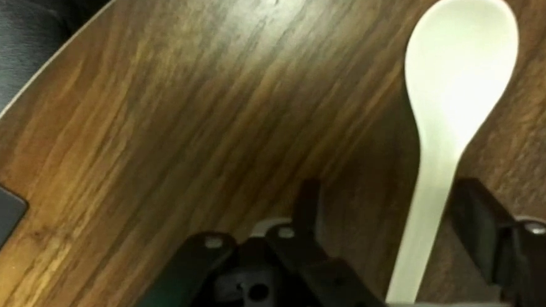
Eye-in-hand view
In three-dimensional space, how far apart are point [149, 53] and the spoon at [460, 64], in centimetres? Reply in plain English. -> The real-world distance between point [149, 53] and the spoon at [460, 64] is approximately 10.8 centimetres.
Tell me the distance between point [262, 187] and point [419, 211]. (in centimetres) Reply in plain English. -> distance from point [262, 187] to point [419, 211] is roughly 5.9 centimetres
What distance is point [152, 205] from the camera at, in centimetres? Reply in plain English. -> The camera is separated from point [152, 205] by 16.9 centimetres.
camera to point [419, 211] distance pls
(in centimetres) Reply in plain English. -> Point [419, 211] appears at a camera distance of 16.7 centimetres.
